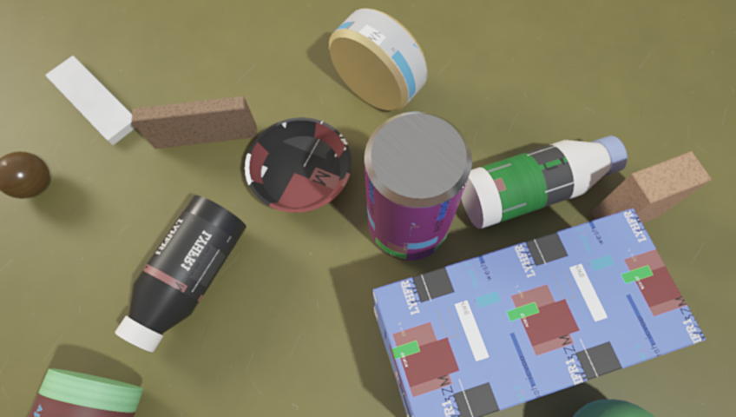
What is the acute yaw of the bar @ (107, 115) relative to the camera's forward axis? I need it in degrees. 43 degrees
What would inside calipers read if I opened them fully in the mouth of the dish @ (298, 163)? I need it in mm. 84 millimetres
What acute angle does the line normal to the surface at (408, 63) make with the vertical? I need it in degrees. 52 degrees
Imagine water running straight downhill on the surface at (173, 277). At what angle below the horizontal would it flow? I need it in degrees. 20 degrees
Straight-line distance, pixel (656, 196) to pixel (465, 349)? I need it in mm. 171 millimetres
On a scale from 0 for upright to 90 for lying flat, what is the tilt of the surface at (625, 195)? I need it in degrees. 0 degrees
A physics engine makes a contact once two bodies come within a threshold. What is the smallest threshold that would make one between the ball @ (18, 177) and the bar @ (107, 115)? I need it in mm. 50 millimetres
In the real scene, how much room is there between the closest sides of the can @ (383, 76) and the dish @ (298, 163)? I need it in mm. 45 millimetres
